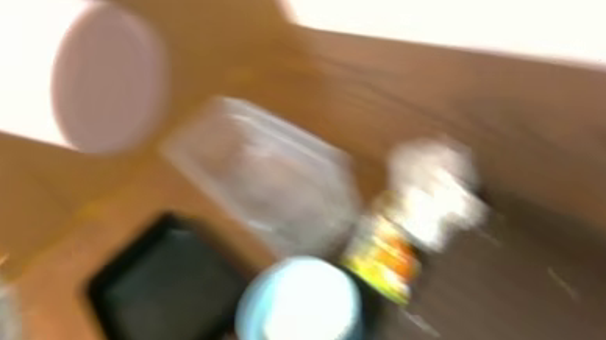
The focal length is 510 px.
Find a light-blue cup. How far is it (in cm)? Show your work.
Location: (300, 264)
Edge pixels: (237, 335), (356, 287)
Size in the image = √((356 − 237)² + (335 − 287)²) = 128 px
Real size ≈ 13.1 cm
Depth = focal length × real size ÷ size in the image = 510 × 13.1 ÷ 128 = 52.2 cm
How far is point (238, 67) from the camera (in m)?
1.06
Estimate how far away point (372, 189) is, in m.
0.64
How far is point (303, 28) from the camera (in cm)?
106.1
